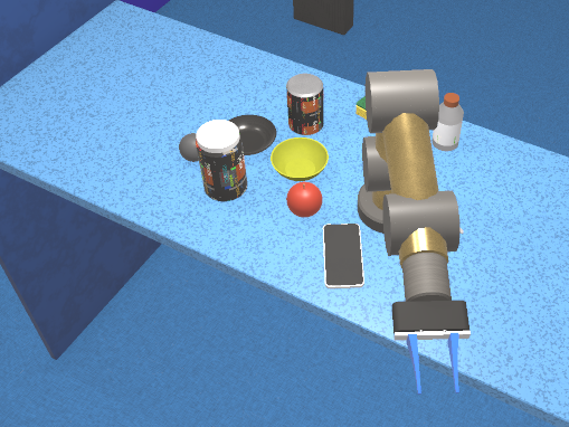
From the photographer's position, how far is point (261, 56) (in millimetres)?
1741

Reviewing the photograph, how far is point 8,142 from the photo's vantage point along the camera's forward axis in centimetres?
158.5

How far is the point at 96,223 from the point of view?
2.20m

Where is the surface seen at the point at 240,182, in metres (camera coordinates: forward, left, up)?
(1.423, 0.081, 0.058)

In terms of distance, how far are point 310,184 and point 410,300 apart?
37.6 cm

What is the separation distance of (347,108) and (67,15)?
0.71 meters

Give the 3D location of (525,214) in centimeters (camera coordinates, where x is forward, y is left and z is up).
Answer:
(138.7, -45.6, -0.1)

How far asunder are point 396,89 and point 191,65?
0.71 metres

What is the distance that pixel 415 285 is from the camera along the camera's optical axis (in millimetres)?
1080

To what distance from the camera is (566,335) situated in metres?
1.21

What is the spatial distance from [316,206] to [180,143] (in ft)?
1.03

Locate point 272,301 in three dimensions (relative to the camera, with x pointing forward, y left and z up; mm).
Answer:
(2380, 38, -276)

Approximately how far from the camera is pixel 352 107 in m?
1.61

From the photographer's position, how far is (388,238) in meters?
1.16

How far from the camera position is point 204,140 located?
1.35 meters

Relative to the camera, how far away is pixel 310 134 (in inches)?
61.11
